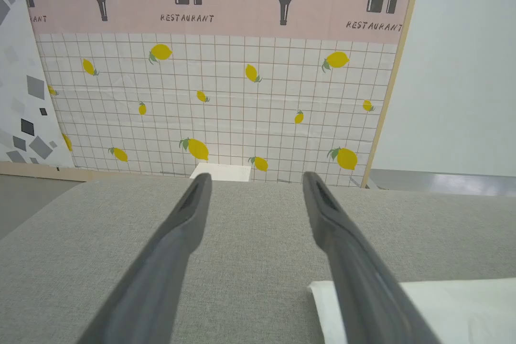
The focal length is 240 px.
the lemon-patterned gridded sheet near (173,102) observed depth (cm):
88.6
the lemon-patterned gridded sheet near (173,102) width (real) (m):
0.472
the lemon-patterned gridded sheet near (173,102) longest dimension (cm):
125.6
